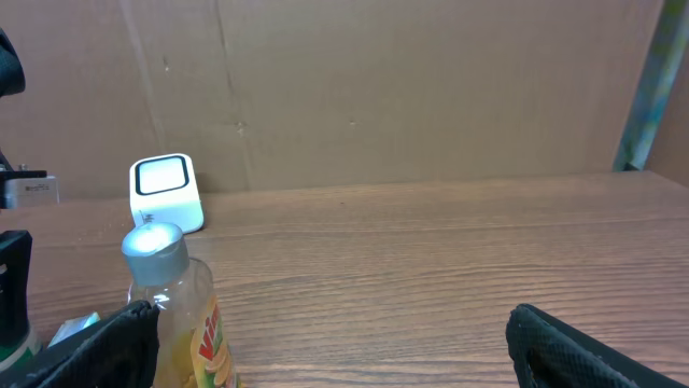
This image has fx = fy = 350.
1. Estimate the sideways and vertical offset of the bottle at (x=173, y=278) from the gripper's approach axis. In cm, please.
9.2 to the left, then 5.0 down
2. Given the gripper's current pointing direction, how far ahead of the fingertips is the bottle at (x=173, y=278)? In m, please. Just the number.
0.081
